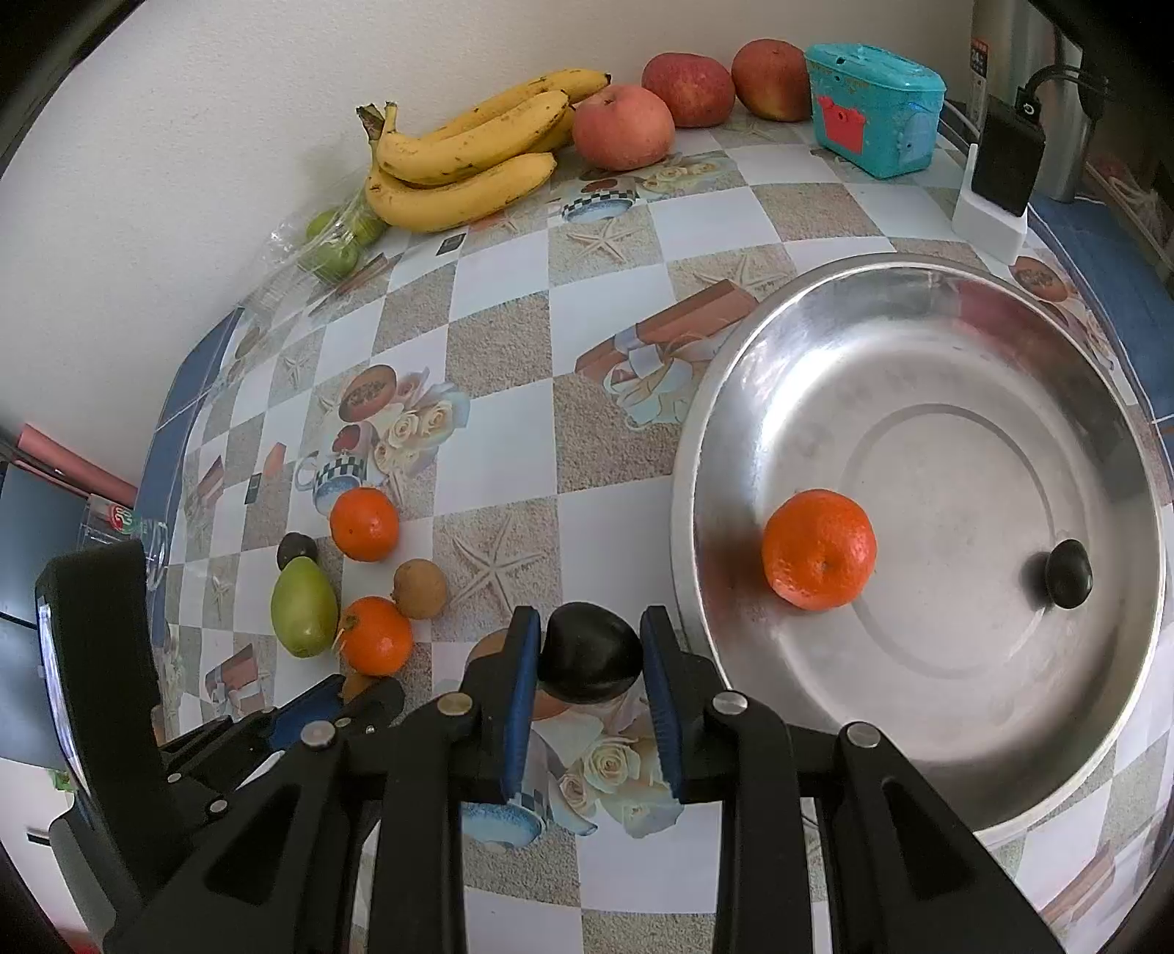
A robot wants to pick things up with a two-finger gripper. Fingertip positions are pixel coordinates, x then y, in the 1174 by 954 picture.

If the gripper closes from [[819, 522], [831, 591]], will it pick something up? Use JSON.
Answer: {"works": false, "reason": "too_narrow"}

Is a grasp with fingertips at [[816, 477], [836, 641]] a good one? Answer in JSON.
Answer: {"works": true}

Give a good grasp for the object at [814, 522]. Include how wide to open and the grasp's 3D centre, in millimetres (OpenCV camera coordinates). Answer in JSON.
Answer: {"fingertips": [[753, 500], [871, 617]], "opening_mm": 63, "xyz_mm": [83, 19, 147]}

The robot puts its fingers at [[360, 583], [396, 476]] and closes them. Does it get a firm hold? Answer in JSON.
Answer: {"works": true}

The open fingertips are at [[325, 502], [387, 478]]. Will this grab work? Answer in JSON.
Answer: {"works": false, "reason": "slips"}

